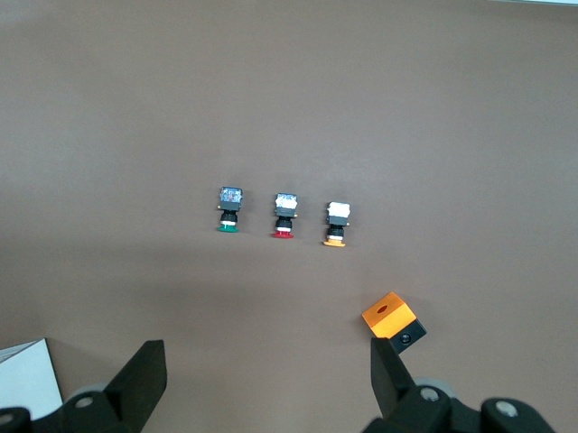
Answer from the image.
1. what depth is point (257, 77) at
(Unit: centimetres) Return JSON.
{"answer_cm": 62.6}
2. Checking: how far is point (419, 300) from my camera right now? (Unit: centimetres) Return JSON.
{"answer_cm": 65.0}
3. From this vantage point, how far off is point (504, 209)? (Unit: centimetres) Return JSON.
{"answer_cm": 64.4}
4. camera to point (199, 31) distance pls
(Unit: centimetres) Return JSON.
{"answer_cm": 62.1}
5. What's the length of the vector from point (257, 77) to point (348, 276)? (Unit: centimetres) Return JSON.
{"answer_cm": 39.8}
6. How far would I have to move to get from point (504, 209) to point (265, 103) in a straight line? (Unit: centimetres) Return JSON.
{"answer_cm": 48.1}
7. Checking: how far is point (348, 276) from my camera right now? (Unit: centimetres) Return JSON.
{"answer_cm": 64.7}
